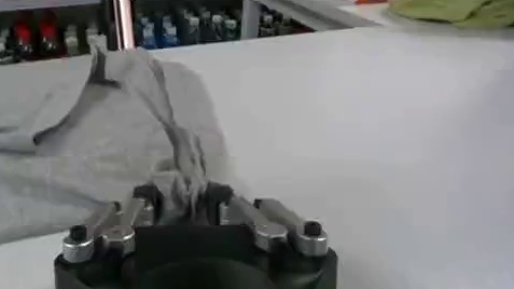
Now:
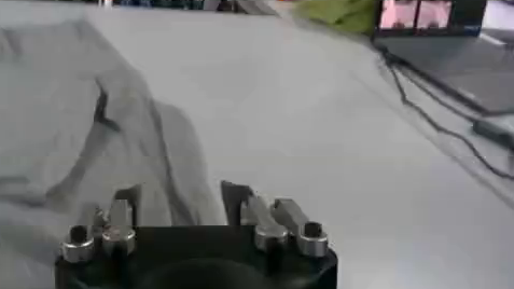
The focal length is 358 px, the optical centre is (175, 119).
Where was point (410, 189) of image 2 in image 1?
out of view
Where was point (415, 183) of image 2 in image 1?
out of view
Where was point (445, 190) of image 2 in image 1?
out of view
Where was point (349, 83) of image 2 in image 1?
out of view
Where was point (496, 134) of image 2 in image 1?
out of view
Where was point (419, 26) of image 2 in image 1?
out of view
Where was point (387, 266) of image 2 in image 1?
out of view
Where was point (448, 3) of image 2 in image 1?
out of view
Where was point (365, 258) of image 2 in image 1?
out of view
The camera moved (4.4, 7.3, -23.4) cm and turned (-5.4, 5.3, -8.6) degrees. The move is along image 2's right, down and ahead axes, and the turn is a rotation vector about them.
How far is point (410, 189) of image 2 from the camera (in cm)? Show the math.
In image 1: out of view, so can't triangulate
Estimated depth ~ 37.5 cm
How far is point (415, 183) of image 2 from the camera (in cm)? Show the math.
In image 1: out of view, so can't triangulate
Estimated depth ~ 38.3 cm
